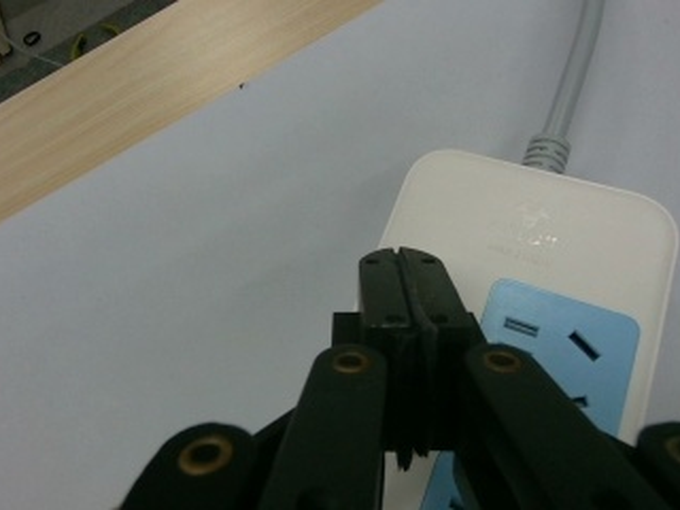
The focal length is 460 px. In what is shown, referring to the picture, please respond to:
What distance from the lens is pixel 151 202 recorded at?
0.596 ft

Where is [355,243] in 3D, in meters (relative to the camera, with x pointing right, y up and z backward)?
(0.006, 0.004, -0.157)

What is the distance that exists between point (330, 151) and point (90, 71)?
163 mm

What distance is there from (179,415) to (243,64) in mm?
165

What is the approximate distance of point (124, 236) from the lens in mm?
179

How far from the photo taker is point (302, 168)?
0.567 ft

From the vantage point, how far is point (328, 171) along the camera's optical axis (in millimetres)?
170

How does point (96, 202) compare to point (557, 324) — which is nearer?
point (557, 324)

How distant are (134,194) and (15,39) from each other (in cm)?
162.9

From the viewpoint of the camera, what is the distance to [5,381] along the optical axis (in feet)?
0.548

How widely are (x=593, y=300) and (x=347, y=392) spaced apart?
7.4cm

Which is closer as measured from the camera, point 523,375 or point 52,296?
point 523,375

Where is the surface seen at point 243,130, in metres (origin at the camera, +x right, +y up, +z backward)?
(-0.038, 0.050, -0.185)

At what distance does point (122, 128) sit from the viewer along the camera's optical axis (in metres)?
0.230

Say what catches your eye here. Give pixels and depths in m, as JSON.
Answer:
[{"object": "white power strip", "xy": [536, 245], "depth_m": 0.114}]

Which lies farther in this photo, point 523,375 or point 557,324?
point 557,324

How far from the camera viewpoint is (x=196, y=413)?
0.487 feet

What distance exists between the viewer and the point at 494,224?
0.389 feet
